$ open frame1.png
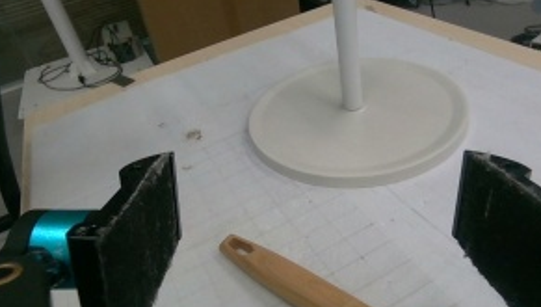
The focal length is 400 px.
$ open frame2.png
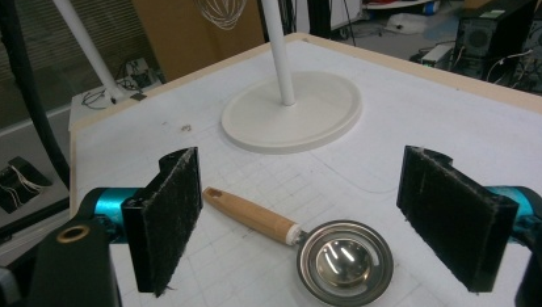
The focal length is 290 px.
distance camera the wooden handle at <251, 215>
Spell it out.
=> twenty-six centimetres
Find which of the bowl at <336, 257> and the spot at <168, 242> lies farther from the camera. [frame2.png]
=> the bowl at <336, 257>
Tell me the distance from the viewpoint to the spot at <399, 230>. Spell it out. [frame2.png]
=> twenty-four centimetres
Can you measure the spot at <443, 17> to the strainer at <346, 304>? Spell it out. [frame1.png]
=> two hundred twenty-eight centimetres
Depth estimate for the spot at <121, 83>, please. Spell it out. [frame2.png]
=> two hundred twenty-two centimetres
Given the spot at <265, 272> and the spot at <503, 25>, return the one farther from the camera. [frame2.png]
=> the spot at <503, 25>
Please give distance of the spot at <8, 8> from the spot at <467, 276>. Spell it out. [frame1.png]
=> three hundred nineteen centimetres
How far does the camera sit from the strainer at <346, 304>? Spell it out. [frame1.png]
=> twenty-two centimetres
